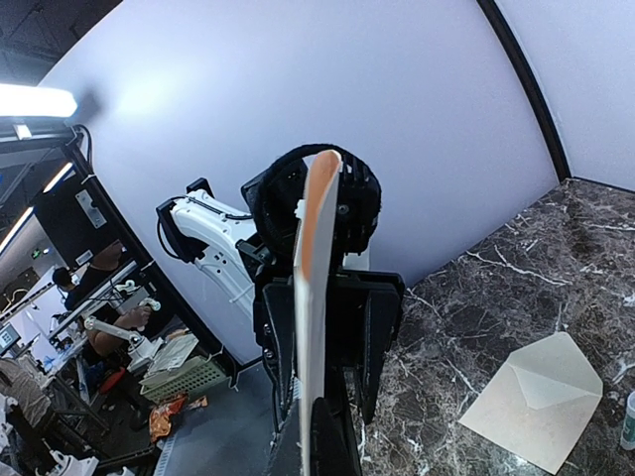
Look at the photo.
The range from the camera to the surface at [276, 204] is 28cm.
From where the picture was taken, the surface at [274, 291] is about 20cm away.
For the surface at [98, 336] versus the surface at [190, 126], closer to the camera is the surface at [190, 126].
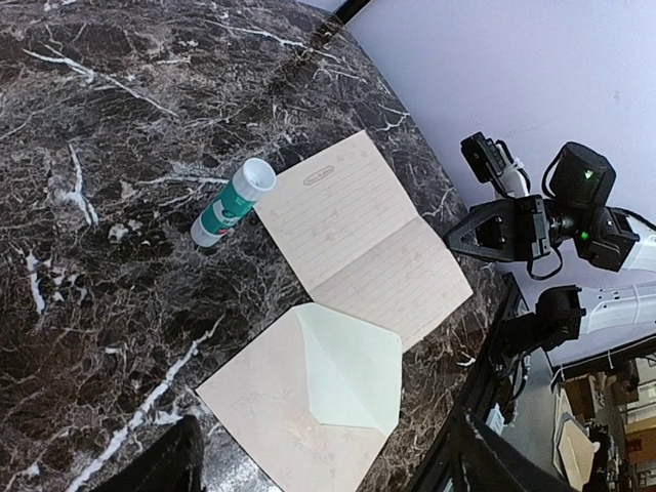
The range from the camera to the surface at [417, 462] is 31cm.
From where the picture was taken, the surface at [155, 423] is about 19cm away.
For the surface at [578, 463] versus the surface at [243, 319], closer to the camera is the surface at [243, 319].
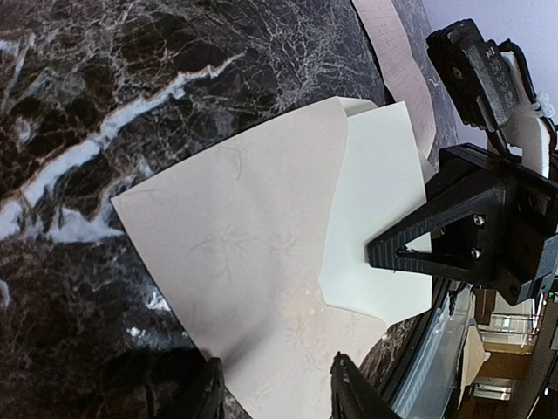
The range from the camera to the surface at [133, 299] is 8cm.
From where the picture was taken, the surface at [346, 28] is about 17cm away.
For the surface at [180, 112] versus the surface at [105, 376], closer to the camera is the surface at [105, 376].
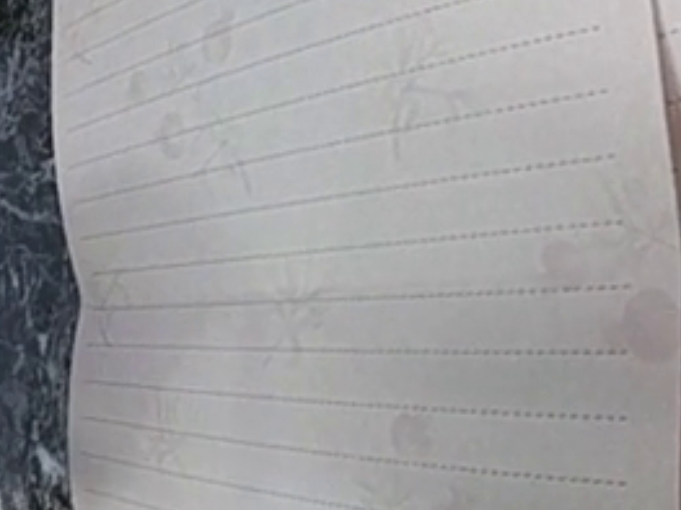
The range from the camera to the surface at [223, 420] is 16cm.
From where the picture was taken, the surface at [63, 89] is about 20cm away.
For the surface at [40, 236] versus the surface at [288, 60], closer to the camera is the surface at [288, 60].
